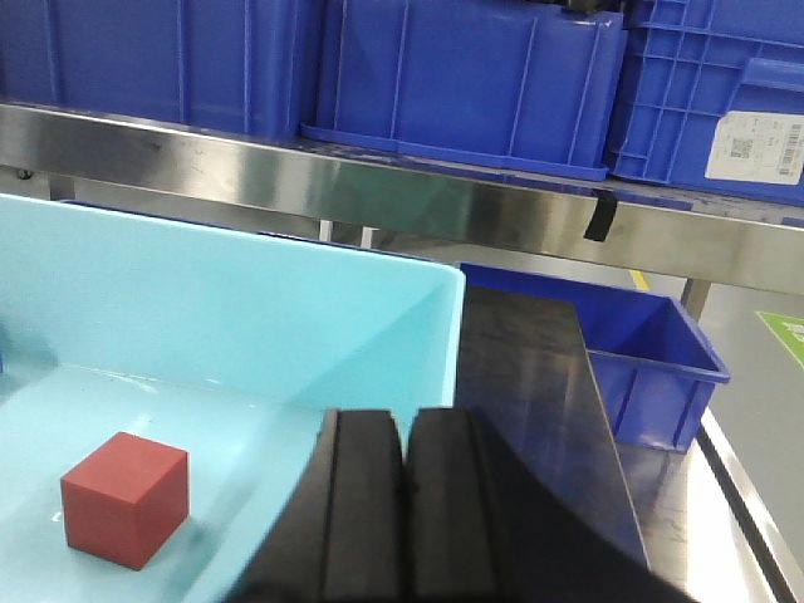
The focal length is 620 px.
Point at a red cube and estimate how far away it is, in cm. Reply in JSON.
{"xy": [126, 499], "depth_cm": 23.5}
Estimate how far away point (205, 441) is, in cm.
32.0
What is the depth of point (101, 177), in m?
0.582
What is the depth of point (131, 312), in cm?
35.2
